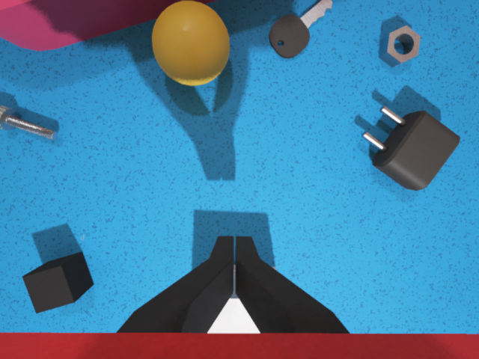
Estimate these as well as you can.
Right now, the nut is 16.7 centimeters from the gripper tips.
The hand-frame displacement from the fingertips to the bolt is 13.4 centimeters to the left, 6.8 centimeters up and 3.9 centimeters forward.
From the current fingertip position, the point at (289,19) is reached by moving 3.4 centimeters to the right, 13.1 centimeters up and 5.0 centimeters forward.
The up/down move of the end effector in its own frame that lines it up with the point at (401,75) is 9.8 centimeters up.
For the TCP to aim directly at the block @ (58,282), the required in-plane correction is 10.4 centimeters to the left and 2.7 centimeters down.
